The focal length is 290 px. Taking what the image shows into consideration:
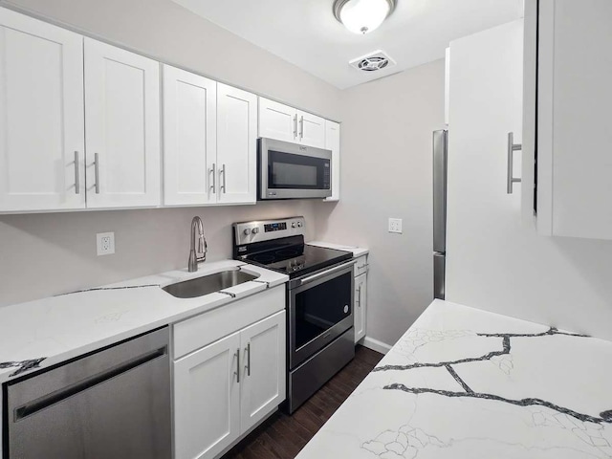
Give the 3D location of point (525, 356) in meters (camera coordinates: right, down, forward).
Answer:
(0.68, 0.39, 0.91)

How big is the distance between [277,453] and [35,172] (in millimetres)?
1802

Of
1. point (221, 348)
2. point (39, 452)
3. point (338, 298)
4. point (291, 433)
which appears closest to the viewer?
point (39, 452)

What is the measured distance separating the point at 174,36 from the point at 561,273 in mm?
2204

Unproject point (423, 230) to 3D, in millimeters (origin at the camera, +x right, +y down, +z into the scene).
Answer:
(956, 12, 2385)

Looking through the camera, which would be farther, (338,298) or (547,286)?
(338,298)

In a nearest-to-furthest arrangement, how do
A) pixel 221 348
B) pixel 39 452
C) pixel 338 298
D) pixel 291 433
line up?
pixel 39 452 → pixel 221 348 → pixel 291 433 → pixel 338 298

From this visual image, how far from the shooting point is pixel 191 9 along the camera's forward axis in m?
1.73

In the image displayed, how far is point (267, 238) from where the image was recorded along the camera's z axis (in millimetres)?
2412

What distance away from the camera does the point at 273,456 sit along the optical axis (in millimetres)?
1613

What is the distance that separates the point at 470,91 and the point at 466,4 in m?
0.83

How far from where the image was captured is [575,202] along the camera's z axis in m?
0.47

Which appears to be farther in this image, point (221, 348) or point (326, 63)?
point (326, 63)

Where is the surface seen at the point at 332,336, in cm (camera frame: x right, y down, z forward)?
(20, 82, 224)

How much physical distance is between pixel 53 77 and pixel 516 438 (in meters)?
1.89

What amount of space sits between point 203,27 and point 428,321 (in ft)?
6.84

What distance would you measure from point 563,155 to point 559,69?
14cm

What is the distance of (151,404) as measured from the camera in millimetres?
1221

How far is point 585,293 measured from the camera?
1016 millimetres

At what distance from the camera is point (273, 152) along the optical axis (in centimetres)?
211

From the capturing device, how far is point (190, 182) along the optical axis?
1682mm

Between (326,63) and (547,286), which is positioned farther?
(326,63)

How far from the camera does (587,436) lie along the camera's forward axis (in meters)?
0.61
